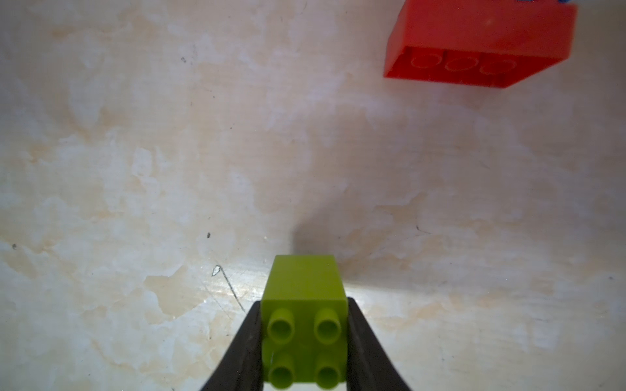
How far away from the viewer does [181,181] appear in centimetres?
13.7

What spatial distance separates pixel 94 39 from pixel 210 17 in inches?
3.03

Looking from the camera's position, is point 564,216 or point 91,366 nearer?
point 564,216

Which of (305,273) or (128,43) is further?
(128,43)

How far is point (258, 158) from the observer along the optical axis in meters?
0.131

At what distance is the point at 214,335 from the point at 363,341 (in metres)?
0.113

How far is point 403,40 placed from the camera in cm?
9.4

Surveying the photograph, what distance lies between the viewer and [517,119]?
11.7 cm

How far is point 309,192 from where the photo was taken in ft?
0.425

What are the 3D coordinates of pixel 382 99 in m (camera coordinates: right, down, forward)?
(0.044, -0.047, 0.123)

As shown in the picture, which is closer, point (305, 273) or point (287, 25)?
point (305, 273)

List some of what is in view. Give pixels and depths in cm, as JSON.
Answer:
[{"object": "long red brick", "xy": [481, 37], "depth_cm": 9.2}, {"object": "lime brick", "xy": [305, 287], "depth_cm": 8.7}]

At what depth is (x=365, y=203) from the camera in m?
0.127

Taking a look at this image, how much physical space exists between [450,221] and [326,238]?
70 millimetres

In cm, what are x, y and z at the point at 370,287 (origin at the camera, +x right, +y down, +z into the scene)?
(3.9, 5.5, 12.9)

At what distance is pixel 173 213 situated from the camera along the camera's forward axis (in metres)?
0.138

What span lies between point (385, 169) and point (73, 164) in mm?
198

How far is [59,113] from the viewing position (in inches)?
5.58
